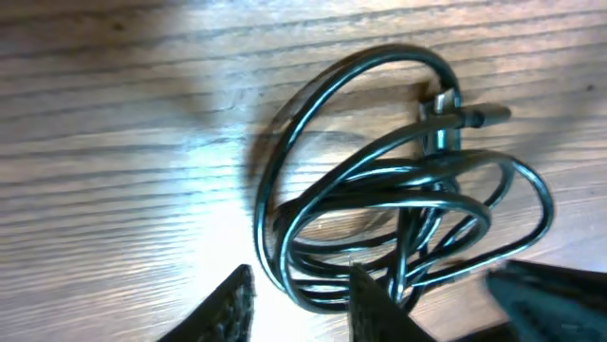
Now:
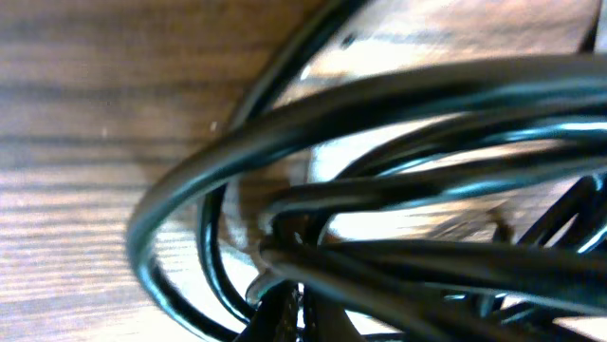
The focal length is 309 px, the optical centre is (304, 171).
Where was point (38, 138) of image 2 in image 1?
[139, 169]
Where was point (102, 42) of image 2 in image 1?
[184, 123]
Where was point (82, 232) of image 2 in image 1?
[143, 224]
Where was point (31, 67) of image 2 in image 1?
[148, 136]
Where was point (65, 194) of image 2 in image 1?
[142, 200]
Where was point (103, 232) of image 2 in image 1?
[156, 224]
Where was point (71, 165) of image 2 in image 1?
[151, 183]
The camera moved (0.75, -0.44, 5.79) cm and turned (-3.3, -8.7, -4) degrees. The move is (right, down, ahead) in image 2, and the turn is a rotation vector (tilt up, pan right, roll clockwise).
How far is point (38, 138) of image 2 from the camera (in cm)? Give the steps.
Match in image 1: (139, 169)
Lens distortion: small
With the camera's turn undone = (139, 169) rotated by (3.3, 8.7, 4) degrees = (196, 143)
Shift in x = 196 − 38 = 158 px
Pixels from centre = 196 − 304 = -108 px
Depth = (focal length × move right − pixels from centre × move ahead) / shift = (309 × 0.75 − (-108) × 5.79) / 158 = (231.75 − (-625.32)) / 158 = 857.07 / 158 = 5.4 cm
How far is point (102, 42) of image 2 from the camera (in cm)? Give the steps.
Match in image 1: (184, 123)
Lens distortion: small
With the camera's turn undone = (184, 123) rotated by (3.3, 8.7, 4) degrees = (238, 101)
Shift in x = 238 − 102 = 136 px
Pixels from centre = 238 − 304 = -66 px
Depth = (focal length × move right − pixels from centre × move ahead) / shift = (309 × 0.75 − (-66) × 5.79) / 136 = (231.75 − (-382.14)) / 136 = 613.89 / 136 = 4.5 cm
